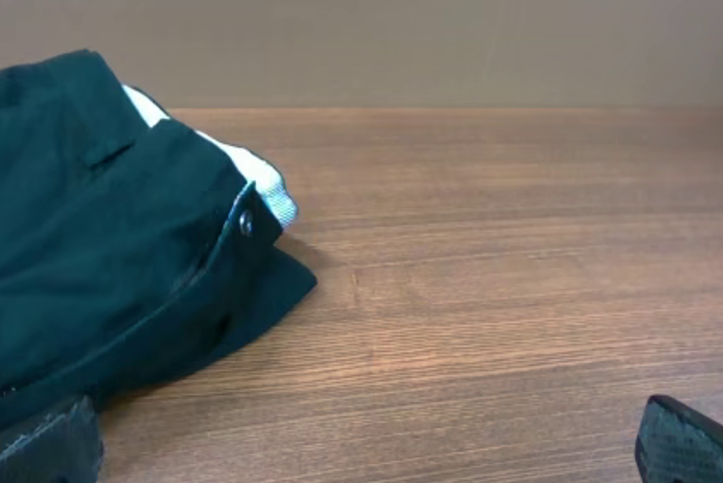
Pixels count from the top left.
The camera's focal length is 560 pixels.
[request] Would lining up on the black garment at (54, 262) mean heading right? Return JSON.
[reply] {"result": false}
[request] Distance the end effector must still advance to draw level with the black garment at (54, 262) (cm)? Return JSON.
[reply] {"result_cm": 15.7}
